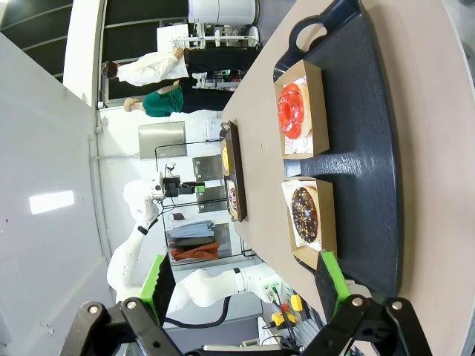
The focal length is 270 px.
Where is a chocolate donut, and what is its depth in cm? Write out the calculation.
Position in the image: (304, 209)
Edges: (301, 187), (308, 242)
Span in pixels = sqrt((308 - 301)**2 + (242 - 187)**2) = 55 px
Real span ~ 9.2 cm
Distance from the camera = focal length * real span / span in pixels = 270 * 9.2 / 55 = 45.2 cm
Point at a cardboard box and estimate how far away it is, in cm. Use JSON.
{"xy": [317, 144], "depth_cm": 37.9}
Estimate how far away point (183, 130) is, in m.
4.586
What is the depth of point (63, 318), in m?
2.259
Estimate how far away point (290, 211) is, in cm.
47.8
